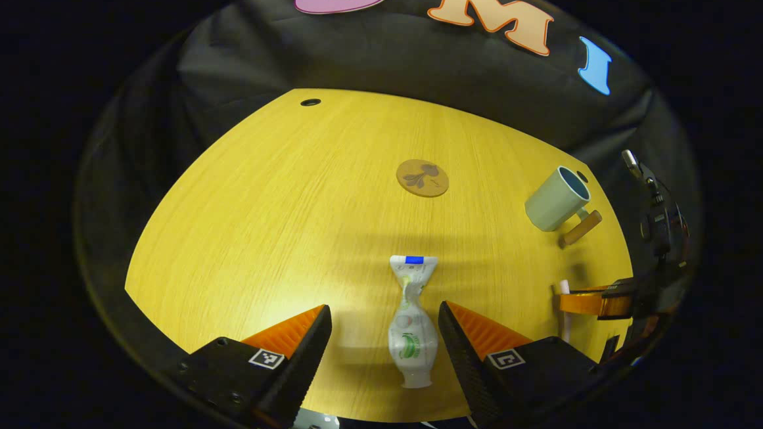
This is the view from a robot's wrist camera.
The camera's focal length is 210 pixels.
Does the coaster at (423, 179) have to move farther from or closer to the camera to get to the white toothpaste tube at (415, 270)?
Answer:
Closer
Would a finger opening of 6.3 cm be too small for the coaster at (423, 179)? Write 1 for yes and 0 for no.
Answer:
1
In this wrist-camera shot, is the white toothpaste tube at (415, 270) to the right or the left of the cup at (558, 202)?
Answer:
Left
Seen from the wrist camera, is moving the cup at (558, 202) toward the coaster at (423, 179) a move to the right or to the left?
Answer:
Left
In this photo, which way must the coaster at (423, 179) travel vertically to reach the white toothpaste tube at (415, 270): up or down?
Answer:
Down
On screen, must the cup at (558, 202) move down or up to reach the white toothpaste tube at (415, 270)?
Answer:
Down
